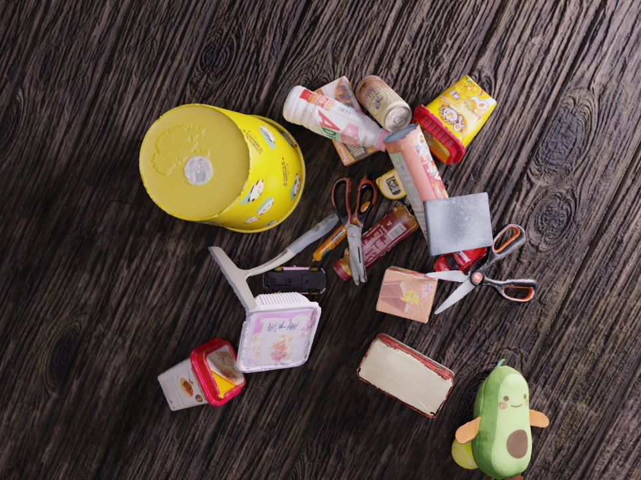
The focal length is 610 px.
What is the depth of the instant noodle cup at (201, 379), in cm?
117.4
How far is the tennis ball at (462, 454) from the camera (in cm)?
113.0
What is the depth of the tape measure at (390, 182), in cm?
114.5
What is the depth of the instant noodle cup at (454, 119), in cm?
109.1
